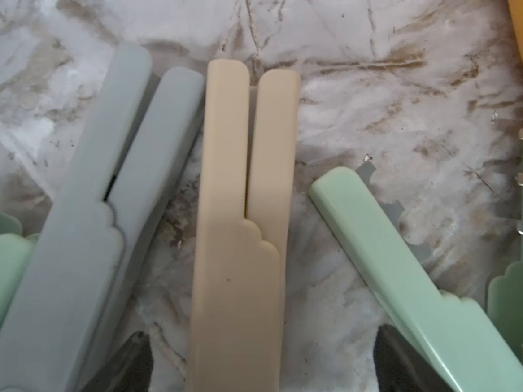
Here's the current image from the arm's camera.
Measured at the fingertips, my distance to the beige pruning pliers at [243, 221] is 37 mm.
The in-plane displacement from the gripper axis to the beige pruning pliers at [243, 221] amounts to 5 mm left and 27 mm up.
